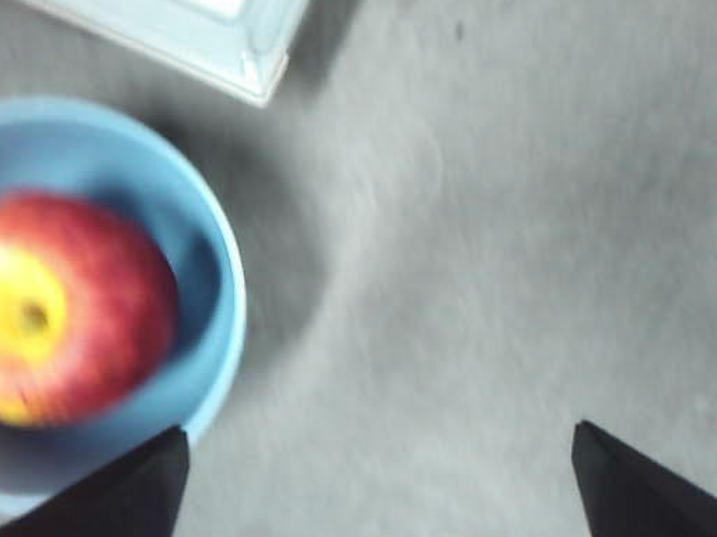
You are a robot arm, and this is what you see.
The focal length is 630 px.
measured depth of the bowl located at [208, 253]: 0.230 metres
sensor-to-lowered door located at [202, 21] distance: 0.262 metres
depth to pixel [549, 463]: 0.247 metres
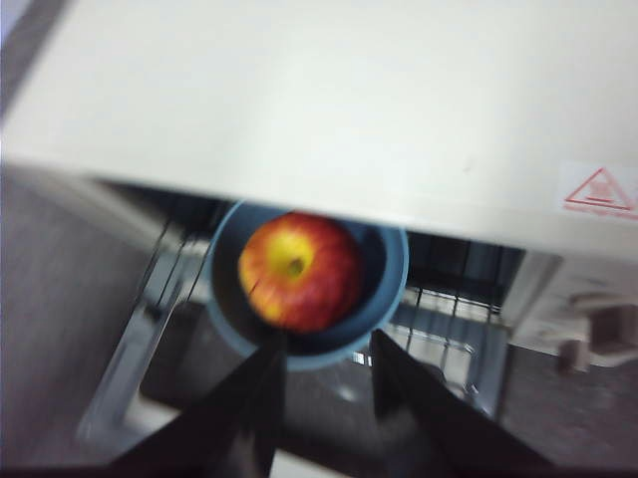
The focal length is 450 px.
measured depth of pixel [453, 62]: 0.192 metres
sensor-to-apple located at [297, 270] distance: 0.246 metres
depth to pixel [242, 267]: 0.257 metres
